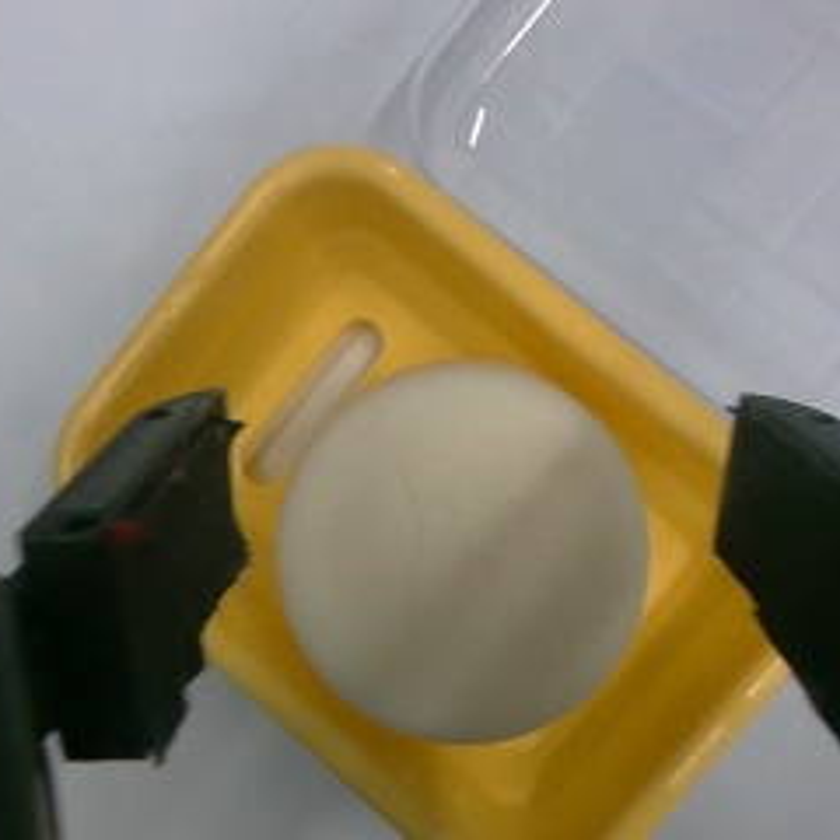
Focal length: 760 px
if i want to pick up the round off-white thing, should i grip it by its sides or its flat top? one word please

sides

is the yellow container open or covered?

open, nothing covering it

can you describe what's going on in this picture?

a yellow container with rounded corners sits on a pale surface, with a smooth round off-white object inside it. a clear plastic piece lies next to it, and the dark jaws of a gripper are on either side of the view.

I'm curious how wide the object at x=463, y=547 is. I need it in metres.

around 0.063 m

